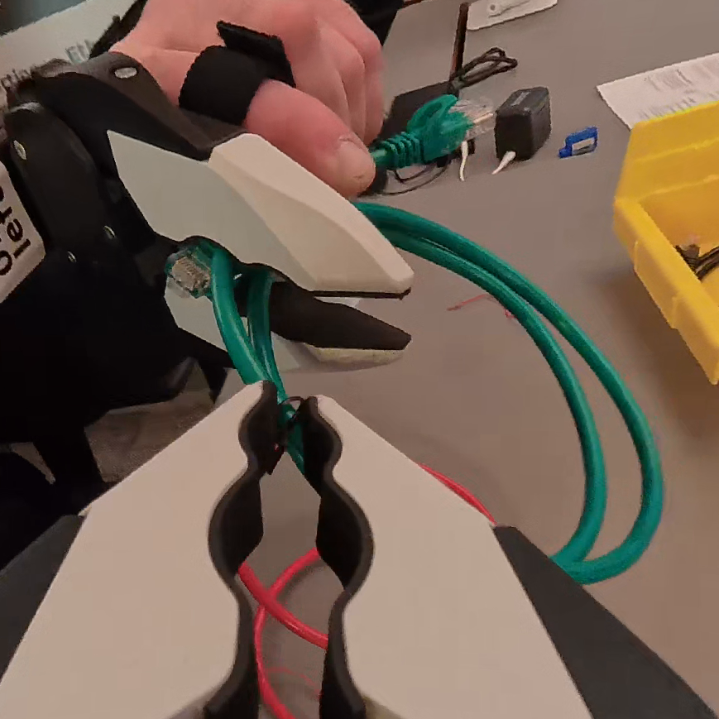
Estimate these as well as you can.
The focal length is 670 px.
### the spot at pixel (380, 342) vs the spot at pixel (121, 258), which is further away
the spot at pixel (121, 258)

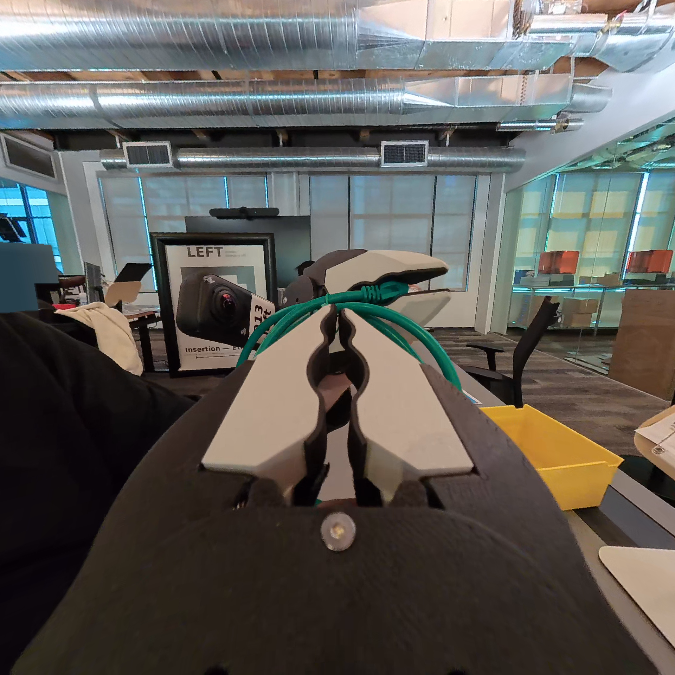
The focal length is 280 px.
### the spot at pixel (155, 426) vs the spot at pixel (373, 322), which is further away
the spot at pixel (155, 426)

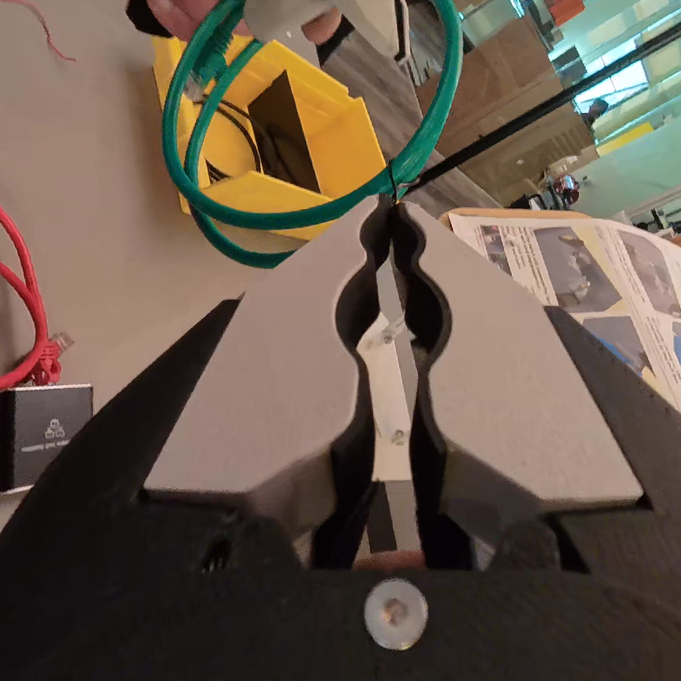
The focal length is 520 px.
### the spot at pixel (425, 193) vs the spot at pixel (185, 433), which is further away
the spot at pixel (425, 193)

